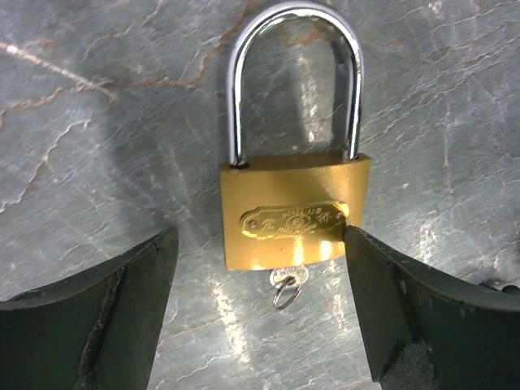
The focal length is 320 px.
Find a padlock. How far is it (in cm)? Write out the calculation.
Pixel: (288, 205)
Opposite edges: (228, 138), (358, 130)
Apparent size = sqrt((358 - 228)**2 + (138 - 130)**2) = 130 px
True size ~ 5.6 cm
Depth = focal length * true size / apparent size = 320 * 5.6 / 130 = 13.8 cm
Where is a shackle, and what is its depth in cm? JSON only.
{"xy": [280, 12], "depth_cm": 11.3}
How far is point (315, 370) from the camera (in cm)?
22.0
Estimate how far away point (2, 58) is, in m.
0.111
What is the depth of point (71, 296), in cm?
7.4
